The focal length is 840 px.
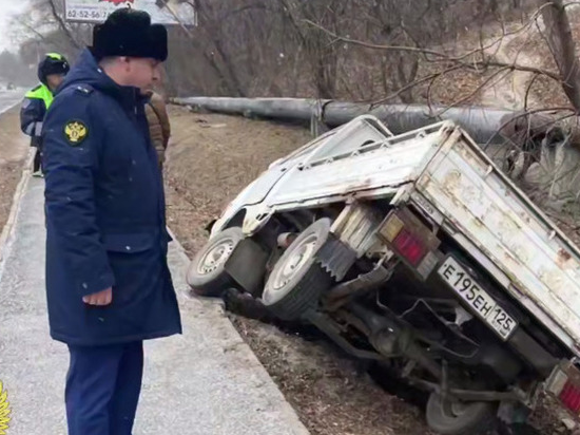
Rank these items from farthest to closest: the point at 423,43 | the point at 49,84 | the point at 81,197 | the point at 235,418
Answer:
the point at 423,43, the point at 49,84, the point at 235,418, the point at 81,197

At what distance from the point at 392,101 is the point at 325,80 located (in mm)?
5216

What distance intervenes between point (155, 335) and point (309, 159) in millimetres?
3382

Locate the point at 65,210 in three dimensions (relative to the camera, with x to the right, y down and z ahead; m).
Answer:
(-0.81, -0.02, 3.07)

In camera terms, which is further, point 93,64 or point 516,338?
point 516,338

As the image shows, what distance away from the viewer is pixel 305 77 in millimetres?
18430

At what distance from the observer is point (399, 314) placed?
5.42 metres

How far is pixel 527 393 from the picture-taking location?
16.3 ft

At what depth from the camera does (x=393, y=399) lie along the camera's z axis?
231 inches

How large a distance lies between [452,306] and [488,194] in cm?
70

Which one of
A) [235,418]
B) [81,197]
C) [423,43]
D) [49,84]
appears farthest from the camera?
[423,43]

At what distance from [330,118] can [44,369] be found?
9.67 meters

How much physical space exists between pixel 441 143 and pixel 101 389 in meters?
2.33

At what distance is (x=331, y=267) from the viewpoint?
490cm

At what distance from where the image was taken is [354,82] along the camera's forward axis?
1411 centimetres

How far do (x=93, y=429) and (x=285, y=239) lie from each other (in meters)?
2.91

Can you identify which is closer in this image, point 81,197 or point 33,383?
point 81,197

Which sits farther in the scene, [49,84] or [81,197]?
[49,84]

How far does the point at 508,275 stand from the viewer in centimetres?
456

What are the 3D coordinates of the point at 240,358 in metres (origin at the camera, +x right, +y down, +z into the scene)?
(-0.32, 0.93, 5.56)

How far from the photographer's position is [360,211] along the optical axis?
4.87 m

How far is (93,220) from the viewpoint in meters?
3.10

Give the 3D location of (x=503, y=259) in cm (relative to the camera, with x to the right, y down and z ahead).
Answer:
(117, 23, 460)
